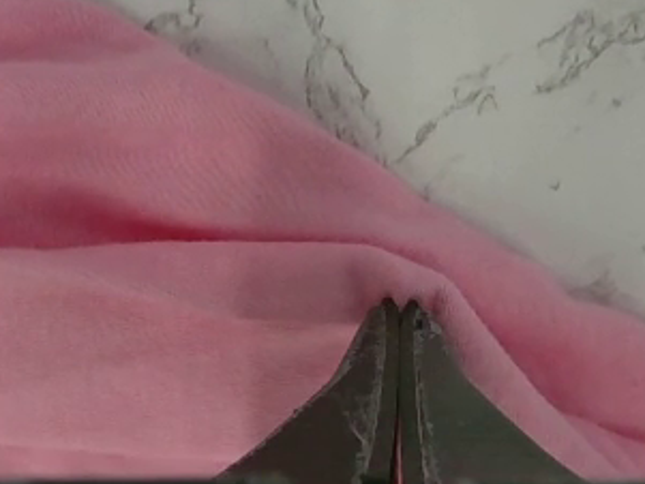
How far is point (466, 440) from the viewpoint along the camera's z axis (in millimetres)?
88

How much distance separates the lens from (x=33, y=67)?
0.136 m

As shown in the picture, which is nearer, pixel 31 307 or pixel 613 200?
pixel 31 307

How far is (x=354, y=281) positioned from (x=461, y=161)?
1.30 inches

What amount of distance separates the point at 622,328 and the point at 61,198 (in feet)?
0.367

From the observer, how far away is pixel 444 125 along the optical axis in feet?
0.525

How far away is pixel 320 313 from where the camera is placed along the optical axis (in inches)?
6.06

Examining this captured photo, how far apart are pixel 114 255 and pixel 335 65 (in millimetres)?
51

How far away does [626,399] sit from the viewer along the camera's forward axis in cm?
17.6

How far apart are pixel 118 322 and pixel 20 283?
0.017 meters

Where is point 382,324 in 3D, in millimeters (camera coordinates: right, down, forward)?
(10, 13, 135)

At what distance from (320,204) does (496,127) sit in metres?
0.040

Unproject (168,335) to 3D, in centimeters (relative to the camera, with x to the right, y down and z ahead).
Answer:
(-2.6, 1.6, 15.0)

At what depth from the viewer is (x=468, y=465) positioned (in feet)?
0.264

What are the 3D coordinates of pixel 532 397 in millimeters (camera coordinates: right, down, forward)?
(42, 31, 164)

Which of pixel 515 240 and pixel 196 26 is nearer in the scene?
pixel 196 26

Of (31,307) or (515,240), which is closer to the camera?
(31,307)

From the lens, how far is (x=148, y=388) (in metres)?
0.153

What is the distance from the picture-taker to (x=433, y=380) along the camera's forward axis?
0.107 metres

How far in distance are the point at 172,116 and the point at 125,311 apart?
34mm

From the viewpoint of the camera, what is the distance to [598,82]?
0.163 metres
